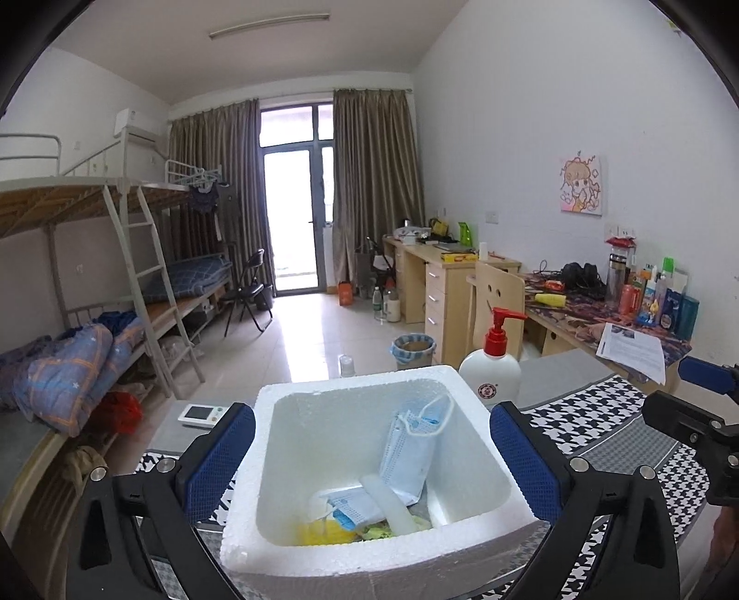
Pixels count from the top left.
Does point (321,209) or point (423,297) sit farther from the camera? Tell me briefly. The more distant is point (321,209).
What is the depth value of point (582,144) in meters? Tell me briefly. Roughly 0.88 m from the viewpoint.
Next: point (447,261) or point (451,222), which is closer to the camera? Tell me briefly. Point (447,261), it seems.
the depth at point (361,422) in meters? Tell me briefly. Roughly 0.24 m from the viewpoint.
